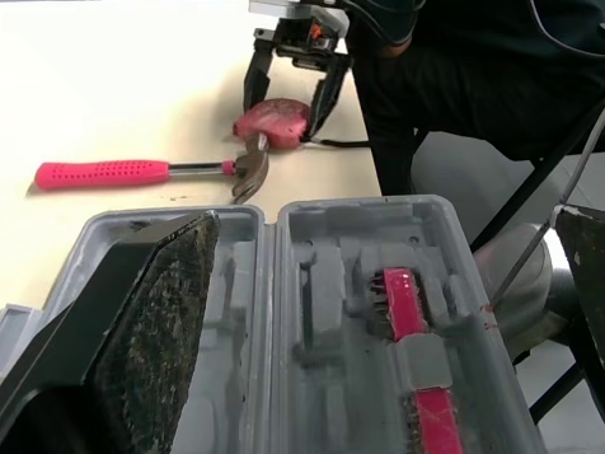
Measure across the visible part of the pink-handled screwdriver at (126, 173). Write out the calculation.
Actual size ≈ 15.6 cm
Opposite edges: (36, 177), (238, 170)
Apparent size = √((238 - 36)² + (177 - 170)²) = 202 px
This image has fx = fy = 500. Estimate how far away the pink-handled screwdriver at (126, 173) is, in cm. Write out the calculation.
Distance = focal length · actual size / apparent size = 500 · 15.6 / 202 = 38.6 cm
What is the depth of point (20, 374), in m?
0.057
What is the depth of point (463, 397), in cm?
24.8
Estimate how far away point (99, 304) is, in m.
0.063
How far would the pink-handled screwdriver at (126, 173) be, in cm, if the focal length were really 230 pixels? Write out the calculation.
Distance = focal length · actual size / apparent size = 230 · 15.6 / 202 = 17.8 cm
